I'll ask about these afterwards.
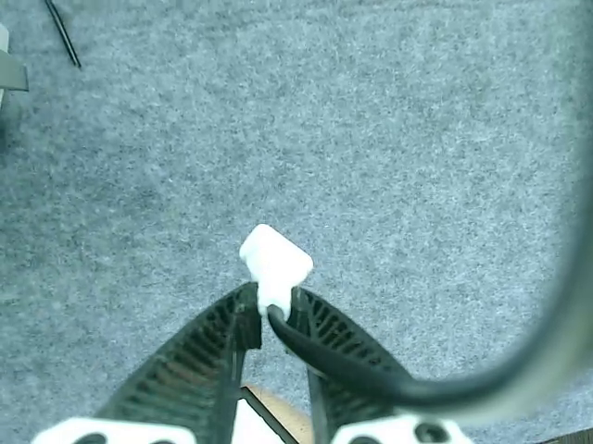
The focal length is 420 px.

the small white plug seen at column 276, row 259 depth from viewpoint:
138 mm
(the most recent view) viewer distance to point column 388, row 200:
254 mm
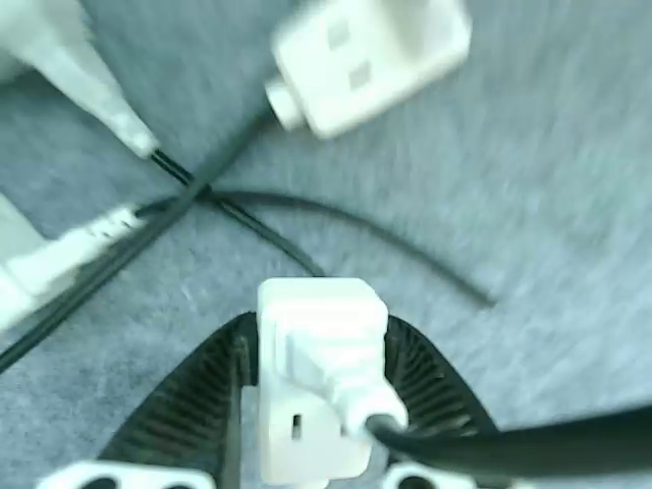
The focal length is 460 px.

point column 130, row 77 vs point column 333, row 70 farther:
Point column 130, row 77
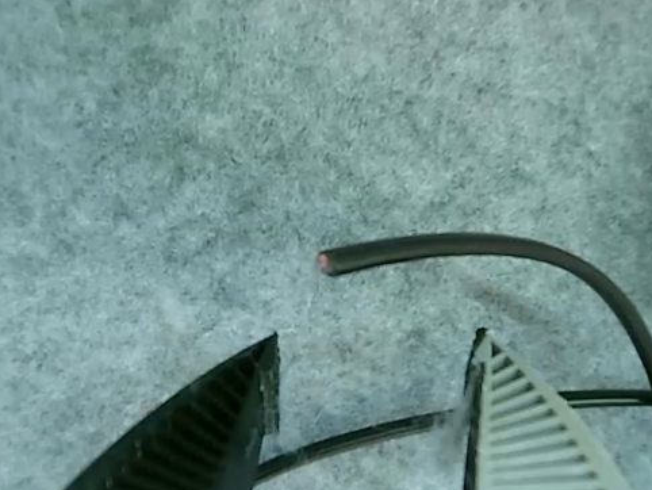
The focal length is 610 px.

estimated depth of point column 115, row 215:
130 mm
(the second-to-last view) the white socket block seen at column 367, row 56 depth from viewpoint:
115 mm
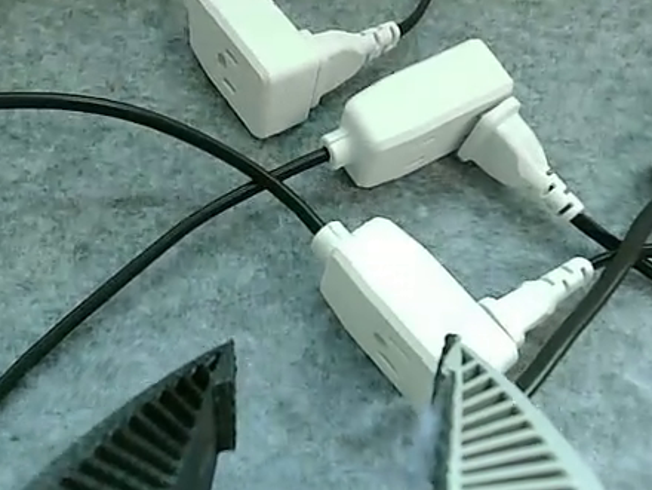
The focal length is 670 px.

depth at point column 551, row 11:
257 mm
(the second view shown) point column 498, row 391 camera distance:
169 mm
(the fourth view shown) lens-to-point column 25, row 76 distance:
215 mm
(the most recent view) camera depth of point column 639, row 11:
261 mm
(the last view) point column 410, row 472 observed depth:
168 mm
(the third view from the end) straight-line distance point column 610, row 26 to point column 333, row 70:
82 mm
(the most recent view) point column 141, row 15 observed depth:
234 mm
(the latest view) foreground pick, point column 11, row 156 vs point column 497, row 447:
Point column 497, row 447
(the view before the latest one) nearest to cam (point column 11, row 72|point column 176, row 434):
Point column 176, row 434
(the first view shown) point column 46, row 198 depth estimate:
229 mm
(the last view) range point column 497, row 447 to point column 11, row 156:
168 mm
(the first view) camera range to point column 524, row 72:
261 mm
